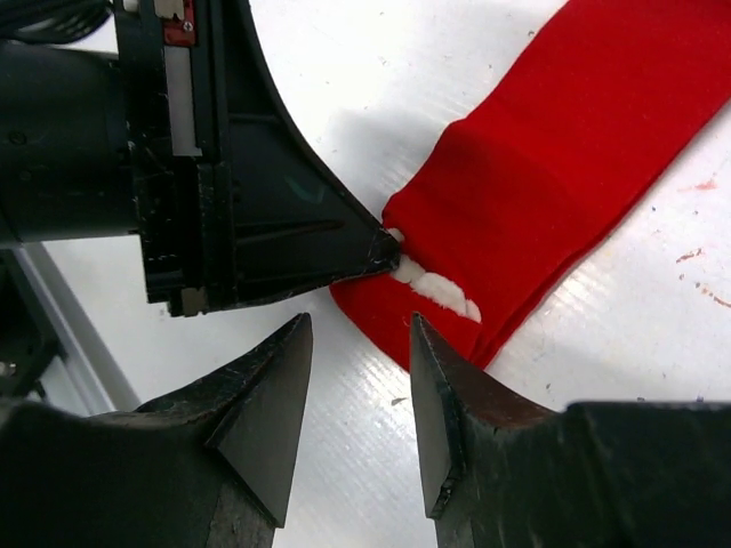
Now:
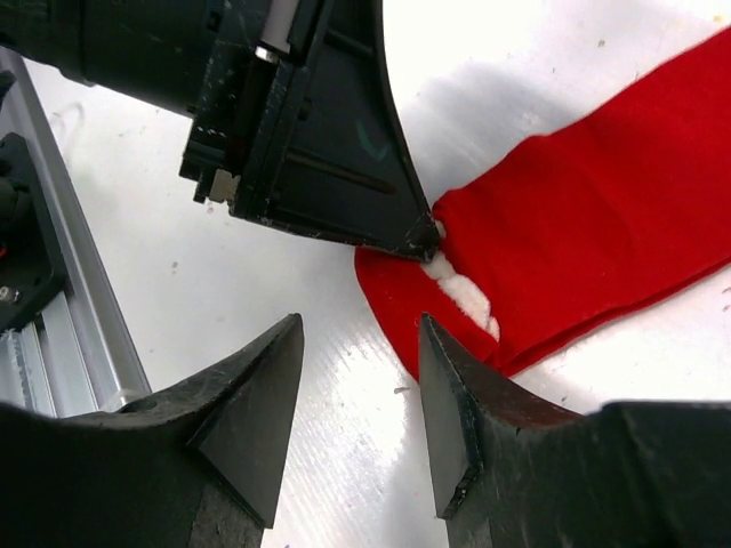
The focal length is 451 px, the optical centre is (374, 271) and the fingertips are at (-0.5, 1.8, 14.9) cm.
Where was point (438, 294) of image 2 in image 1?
[414, 297]
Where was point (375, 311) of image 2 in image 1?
[363, 330]
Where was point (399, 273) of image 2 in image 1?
[374, 289]
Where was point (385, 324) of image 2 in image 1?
[375, 339]
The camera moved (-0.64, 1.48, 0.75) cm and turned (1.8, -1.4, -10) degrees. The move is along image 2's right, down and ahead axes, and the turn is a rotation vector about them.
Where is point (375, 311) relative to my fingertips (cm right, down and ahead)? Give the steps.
Same point in image 1: (363, 330)
Lens distortion: small
Without the rotation = (363, 330) rotated by (-1.8, 1.4, 10) degrees = (363, 343)
Parallax in y = 343 - 311 = 32 px
Pixels from centre = 343 - 271 = 72 px
Depth = (focal length * move down - pixels from centre * move ahead) / parallax = (451 * 1.48 - 72 * 0.75) / 32 = (667.48 - 54) / 32 = 613.48 / 32 = 19.2 cm
Right of the camera = (x - centre x) * depth / focal length = (375 - 374) * 19.2 / 451 = 0.0 cm
Down from the camera = (y - centre y) * depth / focal length = (311 - 271) * 19.2 / 451 = 1.7 cm
Offset = (right, down, depth) - fingertips = (0.0, 1.7, 19.2) - (-0.5, 1.8, 14.9) = (0.5, -0.1, 4.3) cm
Would closing now pinch that exact spot? no
